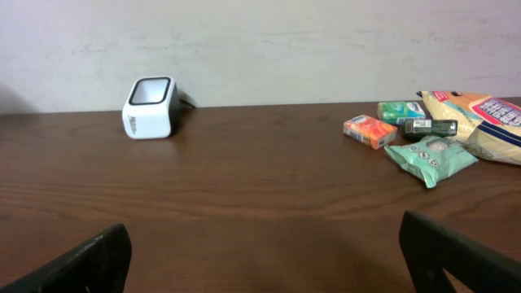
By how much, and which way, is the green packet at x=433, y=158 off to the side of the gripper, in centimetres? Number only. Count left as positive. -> -23.4
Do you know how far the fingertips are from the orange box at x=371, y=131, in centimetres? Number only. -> 38.4
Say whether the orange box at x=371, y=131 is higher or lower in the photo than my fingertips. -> higher
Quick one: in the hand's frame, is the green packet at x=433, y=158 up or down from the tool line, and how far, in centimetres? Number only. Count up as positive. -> -9.1
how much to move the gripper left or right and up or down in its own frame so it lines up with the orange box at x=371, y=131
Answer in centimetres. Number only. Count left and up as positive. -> -18.1, -8.6
